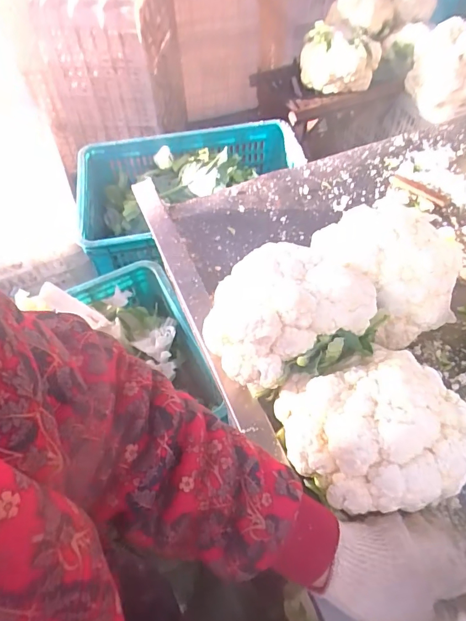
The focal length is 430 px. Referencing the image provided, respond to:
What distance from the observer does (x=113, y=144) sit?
3.531 feet

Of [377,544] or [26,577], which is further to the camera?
[377,544]

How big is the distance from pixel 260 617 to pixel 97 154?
103.0 cm

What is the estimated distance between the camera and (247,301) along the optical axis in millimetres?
433

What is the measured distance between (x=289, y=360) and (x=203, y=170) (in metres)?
0.729

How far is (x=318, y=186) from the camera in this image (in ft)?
2.567

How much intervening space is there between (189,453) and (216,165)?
84.6cm

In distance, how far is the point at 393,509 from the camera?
37.0cm

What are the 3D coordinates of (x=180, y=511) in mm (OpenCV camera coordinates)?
(-36, 139, 297)

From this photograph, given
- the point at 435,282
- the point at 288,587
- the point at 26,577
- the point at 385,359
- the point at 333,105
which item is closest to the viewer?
the point at 26,577

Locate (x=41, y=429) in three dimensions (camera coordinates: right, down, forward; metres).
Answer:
(-0.085, 0.053, 0.192)

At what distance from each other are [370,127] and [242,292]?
1.148 meters

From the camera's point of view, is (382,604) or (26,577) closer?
(26,577)

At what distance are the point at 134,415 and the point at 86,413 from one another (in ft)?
0.180

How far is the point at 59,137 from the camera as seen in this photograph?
1291mm

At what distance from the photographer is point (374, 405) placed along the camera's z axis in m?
0.387

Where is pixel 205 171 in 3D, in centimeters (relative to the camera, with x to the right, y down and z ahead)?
(-6.7, -33.4, 103.2)

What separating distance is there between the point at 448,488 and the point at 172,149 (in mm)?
962

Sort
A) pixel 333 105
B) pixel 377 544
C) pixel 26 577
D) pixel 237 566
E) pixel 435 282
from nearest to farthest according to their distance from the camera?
1. pixel 26 577
2. pixel 237 566
3. pixel 377 544
4. pixel 435 282
5. pixel 333 105

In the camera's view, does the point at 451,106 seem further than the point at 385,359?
Yes

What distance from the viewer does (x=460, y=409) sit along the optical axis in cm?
42.7

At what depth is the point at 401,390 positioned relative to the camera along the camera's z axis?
38.8 centimetres

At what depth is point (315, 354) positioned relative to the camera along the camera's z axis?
16.76 inches
